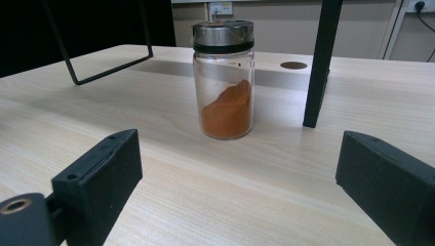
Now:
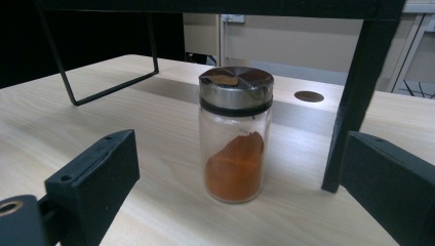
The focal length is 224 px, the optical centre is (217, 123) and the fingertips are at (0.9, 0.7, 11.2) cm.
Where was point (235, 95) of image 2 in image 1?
[222, 33]
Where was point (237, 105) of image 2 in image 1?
[224, 42]
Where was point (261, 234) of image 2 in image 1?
[251, 157]
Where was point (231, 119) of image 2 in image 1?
[220, 57]
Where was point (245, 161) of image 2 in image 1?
[236, 103]
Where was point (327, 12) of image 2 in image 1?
out of view
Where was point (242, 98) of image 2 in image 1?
[228, 36]
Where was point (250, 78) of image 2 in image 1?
[235, 23]
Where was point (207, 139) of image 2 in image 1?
[202, 88]
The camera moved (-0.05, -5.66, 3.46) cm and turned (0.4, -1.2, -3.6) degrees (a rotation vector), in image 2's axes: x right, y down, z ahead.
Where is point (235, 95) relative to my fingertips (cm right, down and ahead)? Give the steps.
Same point in image 1: (222, 33)
Lens distortion: small
With the camera's turn undone = (222, 33) rotated by (-0.4, 1.2, 3.6) degrees = (232, 35)
Shift in y = 35 - 95 = -60 px
Pixels from centre = 35 - 123 = -88 px
Depth = (focal length * move down - pixels from centre * move ahead) / shift = (224 * (-5.66) - (-88) * 3.46) / (-60) = (-1267.84 - (-304.48)) / (-60) = -963.36 / (-60) = 16.1 cm
Right of the camera = (x - centre x) * depth / focal length = (235 - 217) * 16.1 / 224 = 1.3 cm
Down from the camera = (y - centre y) * depth / focal length = (95 - 123) * 16.1 / 224 = -2.0 cm
Offset = (right, down, depth) - fingertips = (1.3, -2.0, 16.1) - (0.9, 0.7, 11.2) = (0.4, -2.7, 4.9) cm
Between the fingers? no
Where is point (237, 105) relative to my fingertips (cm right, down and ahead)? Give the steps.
Same point in image 1: (224, 42)
Lens distortion: small
With the camera's turn undone = (224, 42) rotated by (-0.4, 1.2, 3.6) degrees = (234, 44)
Shift in y = 44 - 105 = -61 px
Pixels from centre = 44 - 123 = -79 px
Depth = (focal length * move down - pixels from centre * move ahead) / shift = (224 * (-5.66) - (-79) * 3.46) / (-61) = (-1267.84 - (-273.34)) / (-61) = -994.5 / (-61) = 16.3 cm
Right of the camera = (x - centre x) * depth / focal length = (237 - 217) * 16.3 / 224 = 1.5 cm
Down from the camera = (y - centre y) * depth / focal length = (105 - 123) * 16.3 / 224 = -1.3 cm
Offset = (right, down, depth) - fingertips = (1.5, -1.3, 16.3) - (0.9, 0.7, 11.2) = (0.6, -2.0, 5.1) cm
Between the fingers? no
